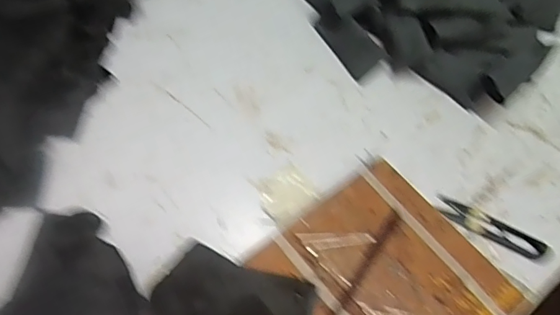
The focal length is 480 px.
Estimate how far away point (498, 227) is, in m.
0.44
